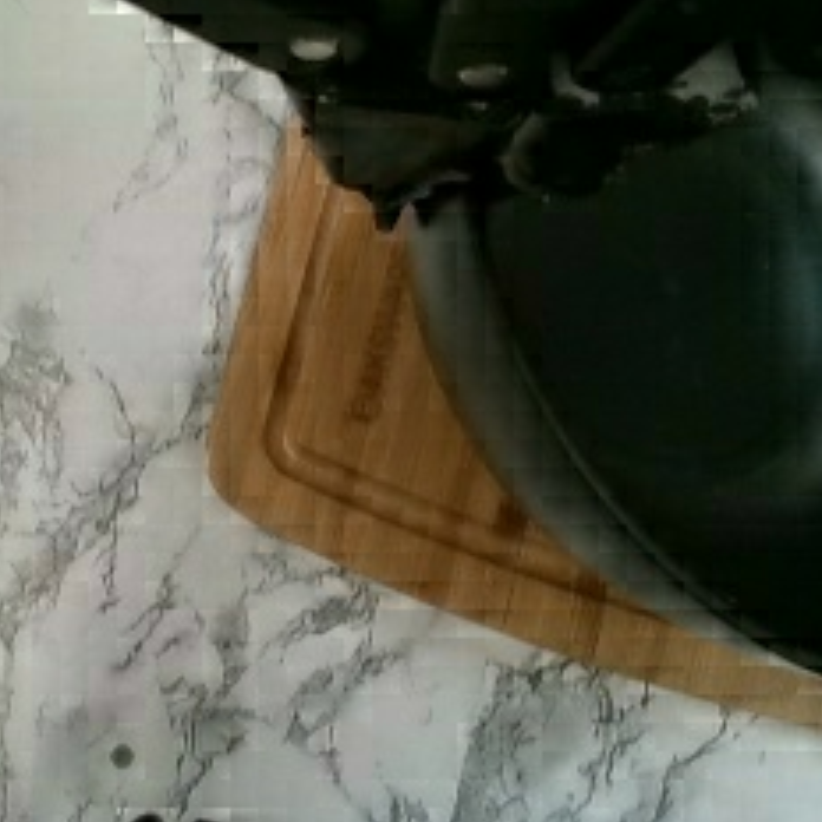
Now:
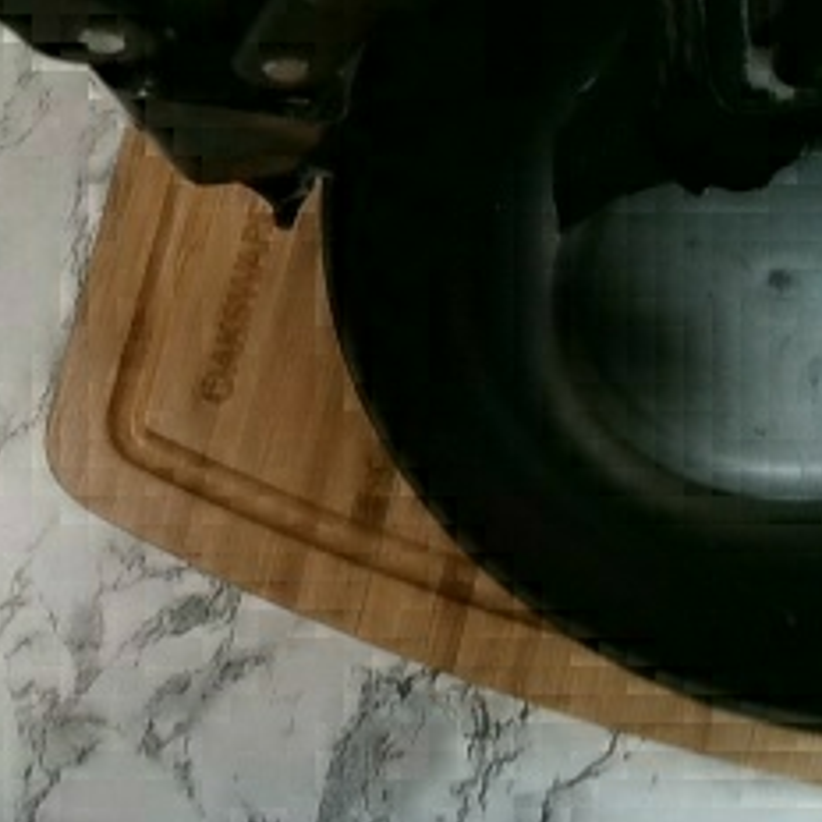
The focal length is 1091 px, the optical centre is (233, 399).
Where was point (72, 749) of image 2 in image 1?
[222, 739]
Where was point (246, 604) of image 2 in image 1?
[385, 605]
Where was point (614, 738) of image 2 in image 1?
[725, 719]
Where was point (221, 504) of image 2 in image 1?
[369, 512]
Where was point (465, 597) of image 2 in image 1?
[602, 595]
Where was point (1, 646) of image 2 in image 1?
[151, 646]
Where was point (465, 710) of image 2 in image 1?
[591, 698]
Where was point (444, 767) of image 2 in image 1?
[573, 749]
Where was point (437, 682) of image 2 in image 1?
[565, 674]
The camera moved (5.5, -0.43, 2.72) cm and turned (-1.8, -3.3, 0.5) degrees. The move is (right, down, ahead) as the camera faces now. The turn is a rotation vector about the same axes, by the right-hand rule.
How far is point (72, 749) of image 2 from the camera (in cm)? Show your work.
Same point in image 1: (222, 739)
Lens distortion: small
With the camera's turn undone = (222, 739) rotated by (1.8, 3.3, -0.5) degrees = (287, 702)
Disparity in x = 287 - 72 = 215 px
Pixels from centre = 287 - 233 = 54 px
Depth = (focal length · move right - pixels from centre · move ahead) / disparity = (1091 · 5.5 - 54 · 2.72) / 215 = (6000.5 - 146.88) / 215 = 5853.62 / 215 = 27.2 cm
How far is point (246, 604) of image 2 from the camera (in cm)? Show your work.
Same point in image 1: (385, 605)
Lens distortion: small
With the camera's turn undone = (385, 605) rotated by (1.8, 3.3, -0.5) degrees = (450, 570)
Disparity in x = 450 - 246 = 204 px
Pixels from centre = 450 - 233 = 217 px
Depth = (focal length · move right - pixels from centre · move ahead) / disparity = (1091 · 5.5 - 217 · 2.72) / 204 = (6000.5 - 590.24) / 204 = 5410.26 / 204 = 26.5 cm
